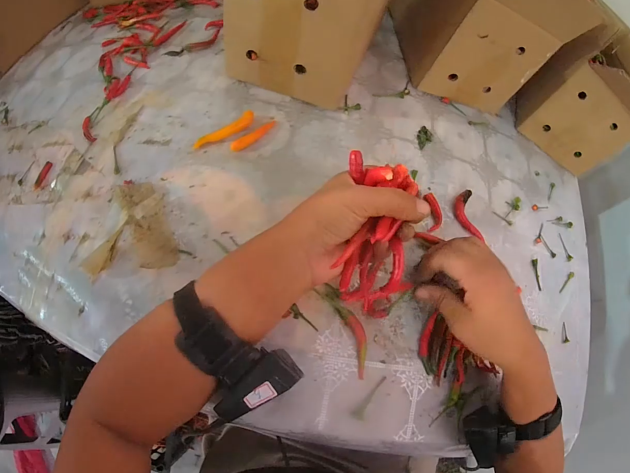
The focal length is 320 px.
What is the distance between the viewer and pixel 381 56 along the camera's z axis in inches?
16.34

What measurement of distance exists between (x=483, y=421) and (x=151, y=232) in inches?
13.50

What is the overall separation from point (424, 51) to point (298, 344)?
39.9 cm

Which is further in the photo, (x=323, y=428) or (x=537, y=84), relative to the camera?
(x=537, y=84)

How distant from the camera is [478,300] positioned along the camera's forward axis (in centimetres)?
22.2

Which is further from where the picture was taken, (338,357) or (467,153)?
(467,153)

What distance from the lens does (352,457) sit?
0.35 m

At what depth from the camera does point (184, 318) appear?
0.634 feet

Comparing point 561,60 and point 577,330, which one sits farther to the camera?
point 577,330

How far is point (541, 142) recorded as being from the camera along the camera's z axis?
406mm

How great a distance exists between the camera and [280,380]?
209 millimetres

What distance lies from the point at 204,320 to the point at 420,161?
29.0cm

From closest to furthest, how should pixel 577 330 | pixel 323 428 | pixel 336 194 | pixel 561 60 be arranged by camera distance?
pixel 336 194 → pixel 323 428 → pixel 561 60 → pixel 577 330

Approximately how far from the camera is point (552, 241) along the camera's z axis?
34.9 cm

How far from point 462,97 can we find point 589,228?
62.7 centimetres

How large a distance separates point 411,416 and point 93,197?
0.39 metres

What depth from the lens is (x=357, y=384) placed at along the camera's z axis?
25.7 centimetres

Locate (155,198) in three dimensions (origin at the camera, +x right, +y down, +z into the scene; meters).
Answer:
(-0.155, -0.036, 0.278)

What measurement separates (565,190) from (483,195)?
196 millimetres

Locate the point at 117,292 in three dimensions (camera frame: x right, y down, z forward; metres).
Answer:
(-0.185, 0.050, 0.252)

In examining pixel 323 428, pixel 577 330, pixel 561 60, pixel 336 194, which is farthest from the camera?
pixel 577 330

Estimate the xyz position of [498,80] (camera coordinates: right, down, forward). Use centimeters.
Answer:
(24.8, -22.2, 35.1)

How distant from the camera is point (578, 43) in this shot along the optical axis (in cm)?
24.0
